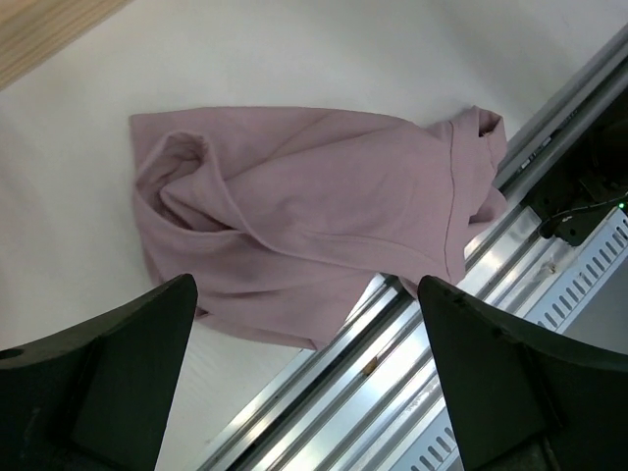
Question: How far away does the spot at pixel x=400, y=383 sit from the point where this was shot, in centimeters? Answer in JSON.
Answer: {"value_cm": 33.0}

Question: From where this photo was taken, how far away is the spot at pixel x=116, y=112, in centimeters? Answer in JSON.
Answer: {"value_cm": 30.8}

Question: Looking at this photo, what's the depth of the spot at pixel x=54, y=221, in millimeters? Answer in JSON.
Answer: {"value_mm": 294}

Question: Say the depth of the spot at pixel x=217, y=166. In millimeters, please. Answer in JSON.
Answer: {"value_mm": 259}

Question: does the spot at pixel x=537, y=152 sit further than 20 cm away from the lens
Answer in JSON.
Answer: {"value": true}

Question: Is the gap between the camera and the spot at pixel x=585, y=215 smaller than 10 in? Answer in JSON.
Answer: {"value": false}

